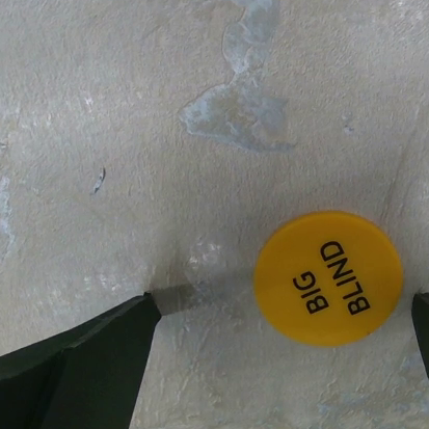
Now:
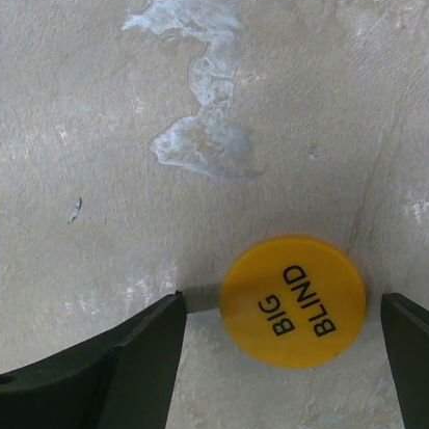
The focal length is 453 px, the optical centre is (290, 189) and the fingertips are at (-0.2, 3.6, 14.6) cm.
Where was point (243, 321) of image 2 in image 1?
[275, 298]
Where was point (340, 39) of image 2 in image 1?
[381, 9]
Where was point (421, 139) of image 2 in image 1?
out of view
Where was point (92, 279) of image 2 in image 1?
[114, 254]
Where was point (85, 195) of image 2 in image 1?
[109, 166]
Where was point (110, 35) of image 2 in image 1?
out of view
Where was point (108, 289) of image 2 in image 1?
[130, 264]
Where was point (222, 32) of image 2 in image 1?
out of view
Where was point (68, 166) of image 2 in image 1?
[92, 135]
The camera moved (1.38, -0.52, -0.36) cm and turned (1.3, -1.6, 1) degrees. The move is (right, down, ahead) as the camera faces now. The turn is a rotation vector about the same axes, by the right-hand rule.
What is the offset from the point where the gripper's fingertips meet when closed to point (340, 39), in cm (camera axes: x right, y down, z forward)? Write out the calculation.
Same point in image 1: (381, 9)
Lens distortion: small
With the camera's turn undone = (381, 9) rotated by (-1.3, 1.6, -1) degrees = (390, 18)
Shift in x = 390 - 340 = 50 px
Pixels from centre = 390 - 290 = 100 px
Depth = (focal length × move right - pixels from centre × move ahead) / shift = (453 × 1.38 - 100 × (-0.36)) / 50 = (625.14 - (-36)) / 50 = 661.14 / 50 = 13.2 cm
Right of the camera = (x - centre x) × depth / focal length = (340 - 290) × 13.2 / 453 = 1.5 cm
Down from the camera = (y - centre y) × depth / focal length = (39 - 189) × 13.2 / 453 = -4.4 cm
From the fingertips = (right, down, depth) - fingertips = (1.5, -4.4, 13.2) - (-0.2, 3.6, 14.6) = (1.7, -8.0, -1.4) cm
Would the fingertips close on that exact spot? no
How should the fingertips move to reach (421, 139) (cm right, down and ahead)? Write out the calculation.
Same point in image 1: out of view, so can't triangulate
Estimated depth ≈ 13.8 cm
Right of the camera = (x - centre x) × depth / focal length = (421 - 290) × 13.8 / 453 = 4.0 cm
Down from the camera = (y - centre y) × depth / focal length = (139 - 189) × 13.8 / 453 = -1.5 cm
From the fingertips = (right, down, depth) - fingertips = (4.0, -1.5, 13.8) - (-0.2, 3.6, 14.6) = (4.2, -5.1, -0.8) cm
Would the fingertips close on that exact spot? no
